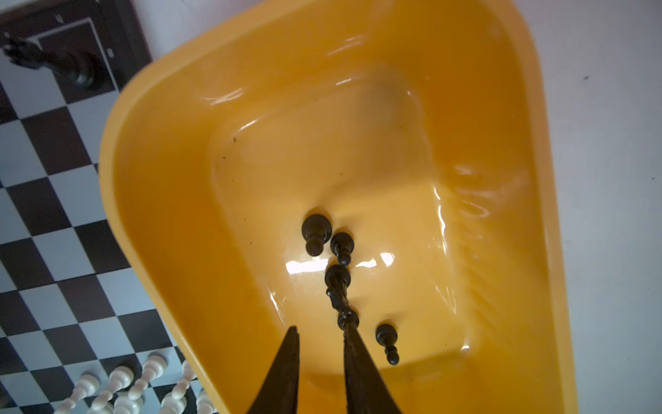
nearer to lens (the yellow tray seen at (161, 180) / pixel (143, 20))	the yellow tray seen at (161, 180)
depth of pixel (485, 118)	94 mm
pixel (245, 252) depth value	159 mm
pixel (430, 123) depth (from camera)	133 mm
pixel (476, 65) or pixel (398, 267) nearer camera	pixel (476, 65)
